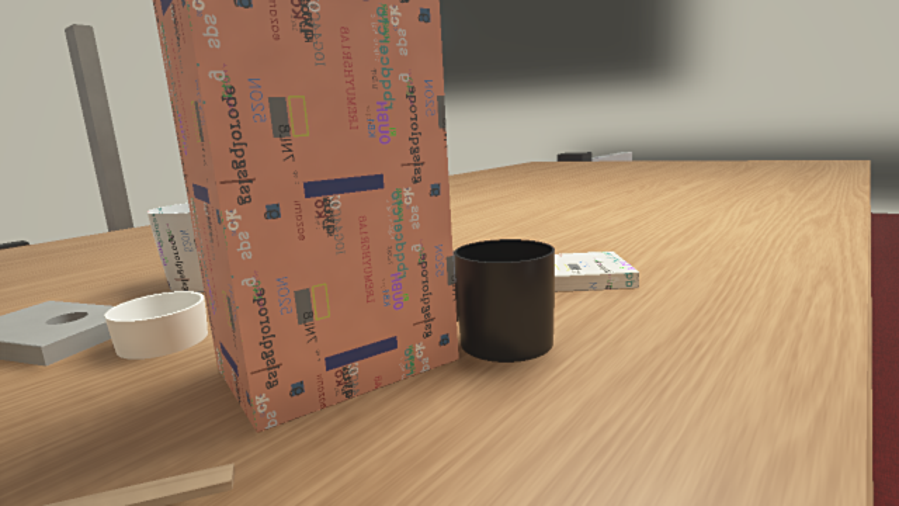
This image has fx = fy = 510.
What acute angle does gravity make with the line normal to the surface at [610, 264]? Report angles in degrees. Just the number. 0
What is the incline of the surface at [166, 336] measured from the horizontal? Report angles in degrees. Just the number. 86
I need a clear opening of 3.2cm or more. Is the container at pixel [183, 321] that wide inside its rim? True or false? true
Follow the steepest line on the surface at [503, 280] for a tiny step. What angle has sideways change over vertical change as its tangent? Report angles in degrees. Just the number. 0
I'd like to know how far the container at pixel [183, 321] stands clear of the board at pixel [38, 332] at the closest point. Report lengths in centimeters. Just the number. 1.4
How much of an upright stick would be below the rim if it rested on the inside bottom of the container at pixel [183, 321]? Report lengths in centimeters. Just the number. 1.8
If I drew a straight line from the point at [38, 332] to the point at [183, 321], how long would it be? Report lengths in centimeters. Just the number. 9.7
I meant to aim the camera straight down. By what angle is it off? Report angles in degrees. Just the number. 76
